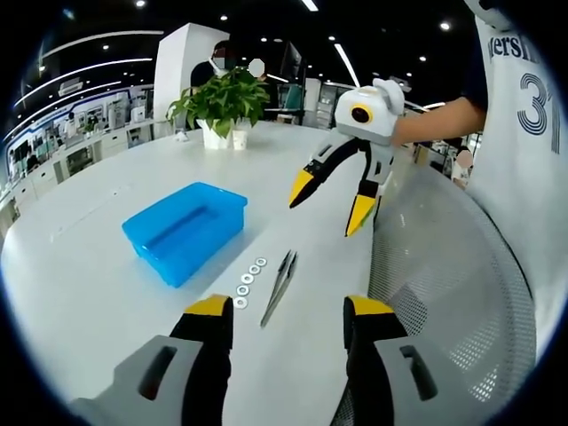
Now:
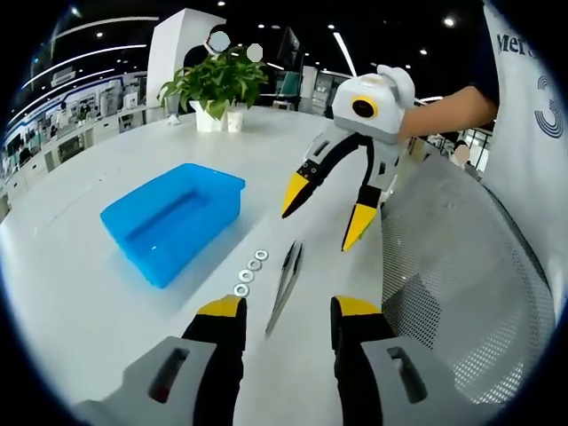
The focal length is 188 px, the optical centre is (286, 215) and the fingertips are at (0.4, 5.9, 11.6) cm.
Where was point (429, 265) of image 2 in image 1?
[415, 272]
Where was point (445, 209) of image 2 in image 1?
[431, 218]
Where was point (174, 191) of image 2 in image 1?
[186, 207]
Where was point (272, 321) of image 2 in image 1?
[266, 317]
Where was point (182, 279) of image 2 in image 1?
[194, 280]
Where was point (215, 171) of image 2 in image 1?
[221, 190]
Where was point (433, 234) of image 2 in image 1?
[420, 243]
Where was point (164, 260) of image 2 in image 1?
[180, 264]
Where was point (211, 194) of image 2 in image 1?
[218, 210]
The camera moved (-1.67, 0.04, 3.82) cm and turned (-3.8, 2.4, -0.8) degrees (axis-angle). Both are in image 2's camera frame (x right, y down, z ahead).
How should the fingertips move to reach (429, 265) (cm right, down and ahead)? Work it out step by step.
Match in image 1: (415, 272)
Lens distortion: too large to triangulate
Depth ≈ 19.1 cm
Right of the camera ≈ 19.0 cm
Down from the camera ≈ 6.7 cm
Offset = (right, down, depth) - fingertips = (19.0, 6.7, 19.1) - (0.4, 5.9, 11.6) = (18.6, 0.8, 7.5) cm
Is that point where the fingertips would close? no
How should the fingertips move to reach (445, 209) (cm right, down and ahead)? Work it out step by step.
Match in image 1: (431, 218)
Lens distortion: too large to triangulate
Depth ≈ 20.7 cm
Right of the camera ≈ 23.7 cm
Down from the camera ≈ -0.8 cm
Offset = (right, down, depth) - fingertips = (23.7, -0.8, 20.7) - (0.4, 5.9, 11.6) = (23.3, -6.7, 9.1) cm
Is that point where the fingertips would close? no
